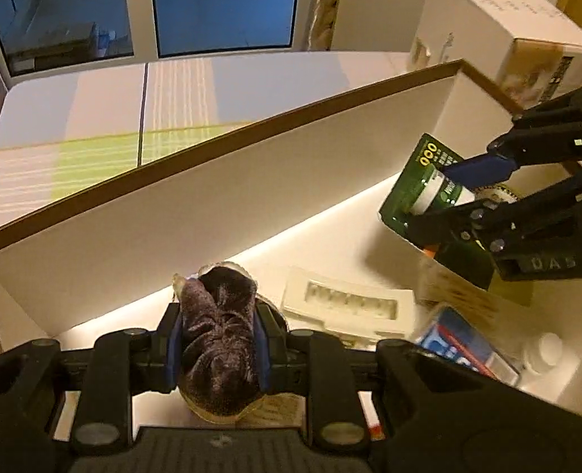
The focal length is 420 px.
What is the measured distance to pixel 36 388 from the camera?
6.6 cm

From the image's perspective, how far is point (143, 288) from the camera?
256 millimetres

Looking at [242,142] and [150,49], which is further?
[150,49]

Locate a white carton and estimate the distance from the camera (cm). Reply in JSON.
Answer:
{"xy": [505, 27], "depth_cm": 31.0}

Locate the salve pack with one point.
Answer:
(407, 184)

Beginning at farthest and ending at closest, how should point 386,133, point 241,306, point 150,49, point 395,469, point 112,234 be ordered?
point 150,49
point 386,133
point 112,234
point 241,306
point 395,469

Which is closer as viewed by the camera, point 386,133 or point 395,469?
point 395,469

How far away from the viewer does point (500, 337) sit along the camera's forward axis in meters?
0.286

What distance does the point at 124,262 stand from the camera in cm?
22.2

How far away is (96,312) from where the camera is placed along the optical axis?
24.6cm

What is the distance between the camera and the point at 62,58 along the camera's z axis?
1450 mm

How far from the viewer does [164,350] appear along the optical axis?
0.322 feet

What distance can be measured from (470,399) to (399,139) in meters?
0.270

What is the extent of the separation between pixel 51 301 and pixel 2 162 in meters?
0.190

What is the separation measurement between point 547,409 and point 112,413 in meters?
0.080

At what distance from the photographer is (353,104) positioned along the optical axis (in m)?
0.241

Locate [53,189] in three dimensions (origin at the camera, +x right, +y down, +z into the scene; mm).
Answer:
(-193, -38, 303)

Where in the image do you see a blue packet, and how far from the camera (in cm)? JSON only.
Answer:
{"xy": [465, 343], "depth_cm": 25.0}

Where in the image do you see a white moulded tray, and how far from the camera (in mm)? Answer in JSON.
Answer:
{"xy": [347, 304], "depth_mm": 261}

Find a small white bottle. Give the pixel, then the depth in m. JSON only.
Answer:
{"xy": [542, 351], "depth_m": 0.238}

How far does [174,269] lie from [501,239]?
192 millimetres

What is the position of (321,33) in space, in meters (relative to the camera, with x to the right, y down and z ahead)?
(0.125, -0.685, 1.313)
